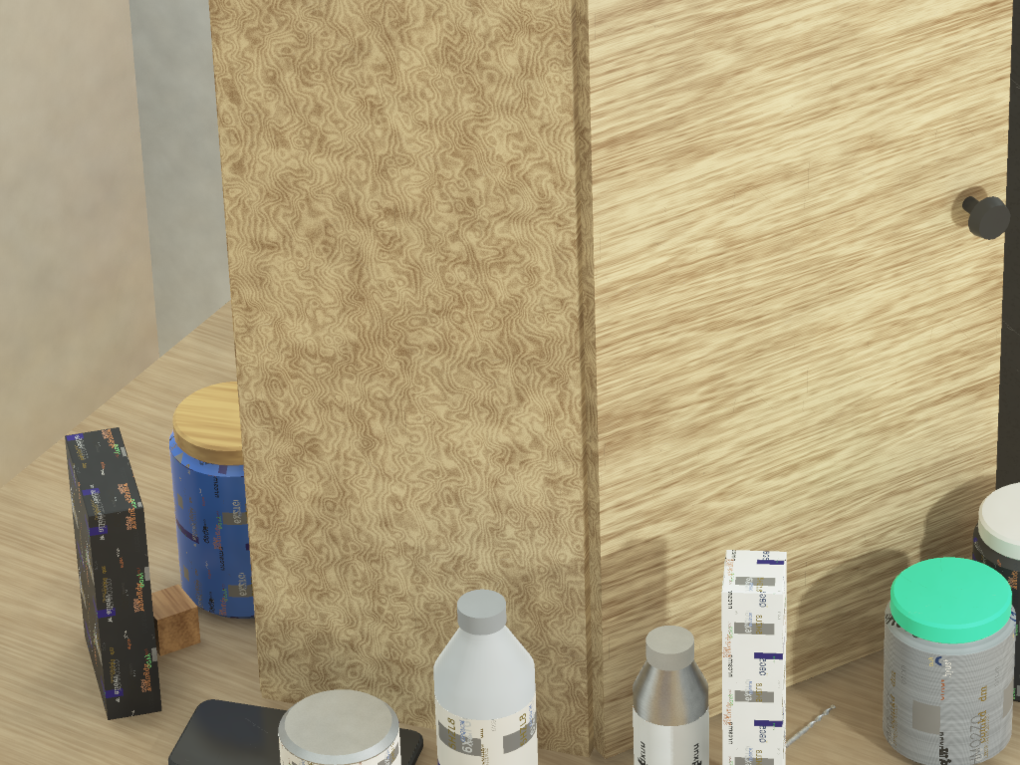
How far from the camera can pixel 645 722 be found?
284.4 cm

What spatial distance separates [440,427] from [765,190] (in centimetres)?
25.3

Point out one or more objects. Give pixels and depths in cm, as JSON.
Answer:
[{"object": "jar", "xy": [948, 662], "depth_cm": 285.7}]

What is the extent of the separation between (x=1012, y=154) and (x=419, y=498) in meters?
0.724

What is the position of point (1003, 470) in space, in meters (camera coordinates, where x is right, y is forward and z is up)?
(0.384, 3.546, -0.069)

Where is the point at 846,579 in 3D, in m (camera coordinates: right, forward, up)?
(0.219, 2.964, -0.128)

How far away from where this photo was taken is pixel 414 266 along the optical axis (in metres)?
2.766

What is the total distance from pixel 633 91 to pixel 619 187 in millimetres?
63

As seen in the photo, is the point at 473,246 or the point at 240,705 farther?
the point at 240,705

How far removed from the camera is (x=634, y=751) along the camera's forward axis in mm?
2876

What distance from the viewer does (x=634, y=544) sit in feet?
9.341

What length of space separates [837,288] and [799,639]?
263mm

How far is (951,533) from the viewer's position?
2.996 metres

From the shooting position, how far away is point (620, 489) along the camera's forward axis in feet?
9.247

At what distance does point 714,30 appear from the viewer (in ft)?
8.801

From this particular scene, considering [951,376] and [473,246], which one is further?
[951,376]

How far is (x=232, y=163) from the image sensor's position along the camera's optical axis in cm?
276.8
